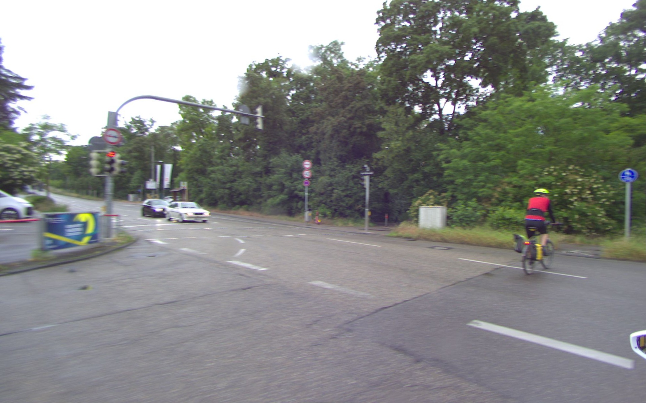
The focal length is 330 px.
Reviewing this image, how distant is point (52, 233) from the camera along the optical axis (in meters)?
8.42

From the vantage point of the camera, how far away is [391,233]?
1612cm

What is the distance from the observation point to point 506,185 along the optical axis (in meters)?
17.4

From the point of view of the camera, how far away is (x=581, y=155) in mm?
18981

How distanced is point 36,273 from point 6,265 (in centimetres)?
107

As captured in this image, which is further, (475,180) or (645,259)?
(475,180)

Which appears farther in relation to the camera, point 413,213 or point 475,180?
point 413,213

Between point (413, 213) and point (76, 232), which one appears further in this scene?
point (413, 213)

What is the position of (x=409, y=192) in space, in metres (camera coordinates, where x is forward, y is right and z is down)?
(23.80, 6.04, -0.81)

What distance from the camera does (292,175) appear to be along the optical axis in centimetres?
3046

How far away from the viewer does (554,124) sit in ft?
52.8

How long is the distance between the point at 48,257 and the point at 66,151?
106 ft

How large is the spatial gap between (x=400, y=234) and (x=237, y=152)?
30933 millimetres

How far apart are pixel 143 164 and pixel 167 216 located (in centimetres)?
6106

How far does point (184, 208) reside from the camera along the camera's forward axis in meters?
21.2

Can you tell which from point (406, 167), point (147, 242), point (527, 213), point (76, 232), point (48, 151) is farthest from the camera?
point (48, 151)

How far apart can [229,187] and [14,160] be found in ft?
60.4

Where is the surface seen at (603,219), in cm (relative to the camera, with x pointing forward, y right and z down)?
(1476, 1236, 66)

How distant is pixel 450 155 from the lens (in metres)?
20.3

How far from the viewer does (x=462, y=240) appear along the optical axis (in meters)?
13.5

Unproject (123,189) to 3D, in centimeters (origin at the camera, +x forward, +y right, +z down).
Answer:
(7978, -4869, -325)

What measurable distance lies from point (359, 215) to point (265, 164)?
1331cm

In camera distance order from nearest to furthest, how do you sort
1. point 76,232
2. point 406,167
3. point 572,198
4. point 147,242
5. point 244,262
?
point 244,262 → point 76,232 → point 147,242 → point 572,198 → point 406,167
